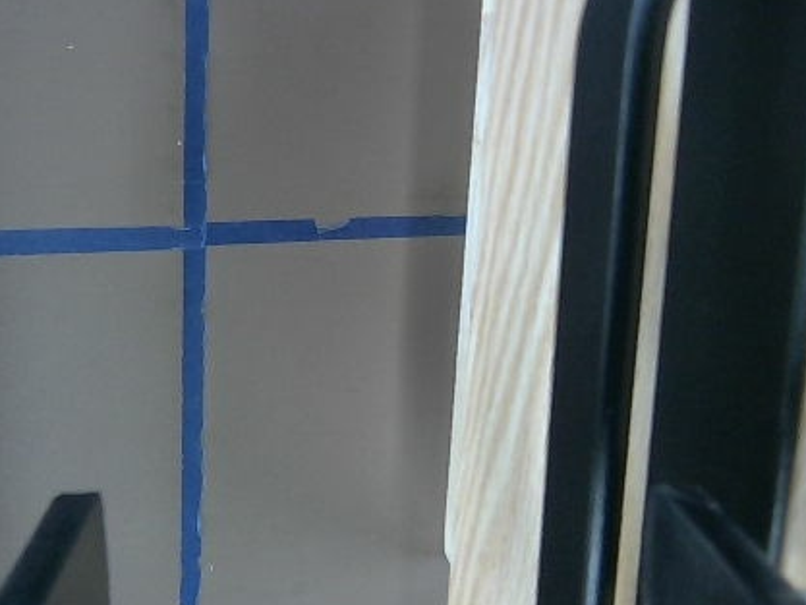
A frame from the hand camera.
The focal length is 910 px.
What's the distance from my viewpoint to the handle bar at 594,319 (cm)? Roughly is fine. Spell it out.
Answer:
Thirteen centimetres.
With respect to the gripper, is the handle bar at 594,319 located on the left or on the right?
Answer:
Right.
In the picture from the camera on the wrist, what's the up/down difference between the handle bar at 594,319 and the gripper's direction line (cm)? Roughly is fine. Spell it out.
Answer:
Up by four centimetres.
